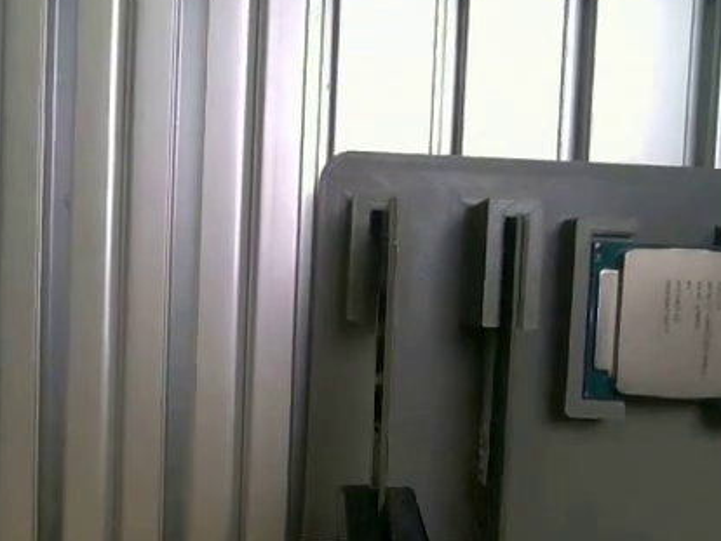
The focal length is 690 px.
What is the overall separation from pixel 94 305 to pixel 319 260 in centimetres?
7.1

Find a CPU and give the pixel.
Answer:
(683,320)

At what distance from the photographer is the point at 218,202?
0.212 m

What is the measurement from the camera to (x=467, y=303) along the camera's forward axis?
0.665 feet

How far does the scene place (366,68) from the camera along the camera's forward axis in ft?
0.705

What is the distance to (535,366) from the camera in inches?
8.16

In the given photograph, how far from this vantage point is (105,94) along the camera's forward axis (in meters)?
0.210

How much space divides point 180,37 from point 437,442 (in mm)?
148

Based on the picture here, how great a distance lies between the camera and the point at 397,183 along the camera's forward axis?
0.677 feet

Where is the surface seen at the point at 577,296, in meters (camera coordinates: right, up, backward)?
(0.061, -0.008, -0.198)

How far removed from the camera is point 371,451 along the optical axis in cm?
19.2

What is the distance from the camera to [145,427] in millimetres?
207

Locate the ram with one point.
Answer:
(380, 362)

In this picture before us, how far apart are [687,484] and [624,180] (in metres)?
0.094

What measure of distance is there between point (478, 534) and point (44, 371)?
5.61 inches

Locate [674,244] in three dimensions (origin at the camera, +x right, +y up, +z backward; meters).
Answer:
(0.092, 0.007, -0.207)
